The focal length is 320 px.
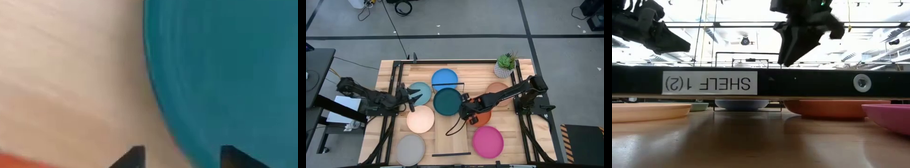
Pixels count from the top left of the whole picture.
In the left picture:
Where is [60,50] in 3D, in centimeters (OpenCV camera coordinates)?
(-4.2, -1.6, 15.8)

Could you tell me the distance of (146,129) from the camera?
172 mm

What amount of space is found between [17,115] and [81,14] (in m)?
0.058

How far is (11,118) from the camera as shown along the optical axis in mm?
150

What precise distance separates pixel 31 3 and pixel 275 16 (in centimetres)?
13.8

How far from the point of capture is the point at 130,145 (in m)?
0.169

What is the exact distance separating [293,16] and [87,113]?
0.138 metres

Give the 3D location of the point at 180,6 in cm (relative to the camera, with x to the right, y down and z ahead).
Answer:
(1.7, -4.1, 17.4)

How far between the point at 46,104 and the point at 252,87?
11.5cm

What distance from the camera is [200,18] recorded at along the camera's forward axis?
18.0 centimetres

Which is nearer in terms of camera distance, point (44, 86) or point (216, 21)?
point (44, 86)

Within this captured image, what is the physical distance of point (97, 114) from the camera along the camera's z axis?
0.164 m

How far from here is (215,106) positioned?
0.179 m

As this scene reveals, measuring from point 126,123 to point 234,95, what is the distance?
2.54 inches

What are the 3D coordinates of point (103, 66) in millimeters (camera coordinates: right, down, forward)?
(-23, -8, 166)

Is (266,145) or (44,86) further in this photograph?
(266,145)

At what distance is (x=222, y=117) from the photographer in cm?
18.0

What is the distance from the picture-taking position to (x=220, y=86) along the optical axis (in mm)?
182

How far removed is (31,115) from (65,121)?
0.016m

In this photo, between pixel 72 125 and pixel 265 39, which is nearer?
pixel 72 125

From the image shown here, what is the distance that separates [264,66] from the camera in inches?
7.56
